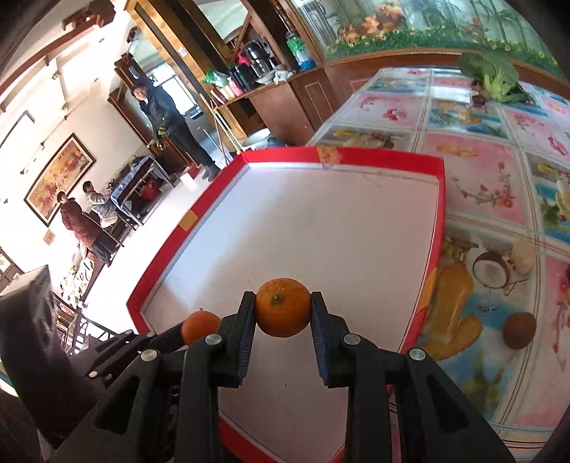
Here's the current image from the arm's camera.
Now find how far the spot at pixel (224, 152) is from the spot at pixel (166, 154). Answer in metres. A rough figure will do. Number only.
2.0

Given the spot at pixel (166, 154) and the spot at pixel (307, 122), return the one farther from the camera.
spot at pixel (166, 154)

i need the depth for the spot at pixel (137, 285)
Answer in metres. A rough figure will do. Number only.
0.2

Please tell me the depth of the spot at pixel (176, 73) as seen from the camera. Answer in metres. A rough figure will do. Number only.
1.5

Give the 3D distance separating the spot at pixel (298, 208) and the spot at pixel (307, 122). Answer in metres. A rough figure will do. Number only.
1.4

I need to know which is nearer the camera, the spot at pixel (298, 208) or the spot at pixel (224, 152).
spot at pixel (298, 208)

